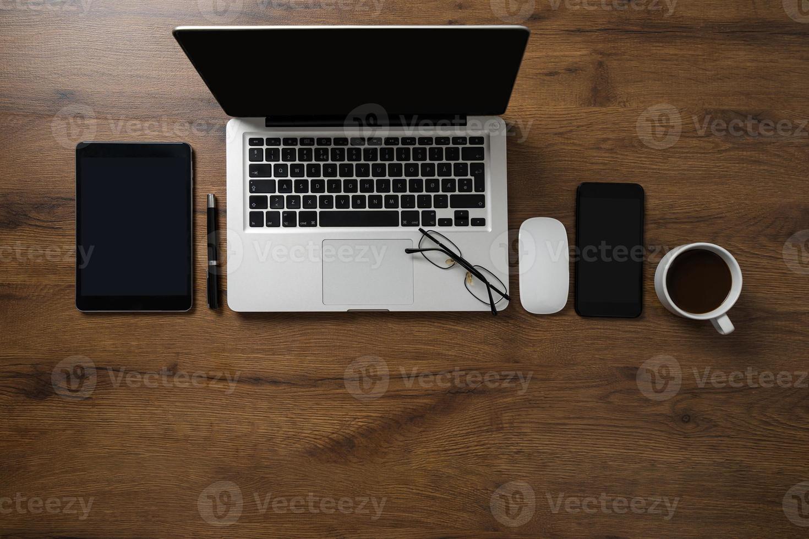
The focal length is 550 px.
distance from camera to the laptop keyboard in cm? Format: JSON
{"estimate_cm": 62.6}
Tell me the distance from the viewpoint to the point at 310,98. Report lengths in cm. Format: JSON
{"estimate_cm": 59.4}
depth of the black pen
Report lengths in cm. Format: JSON
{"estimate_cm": 63.1}
What's the camera's distance to the point at 373,221 in cm? Format: JSON
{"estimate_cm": 62.1}
